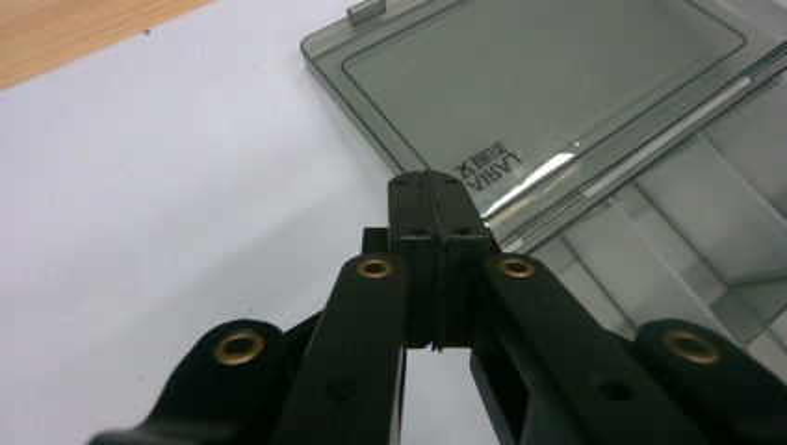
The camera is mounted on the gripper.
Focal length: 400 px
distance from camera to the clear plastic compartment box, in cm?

Close to 19.3 centimetres.

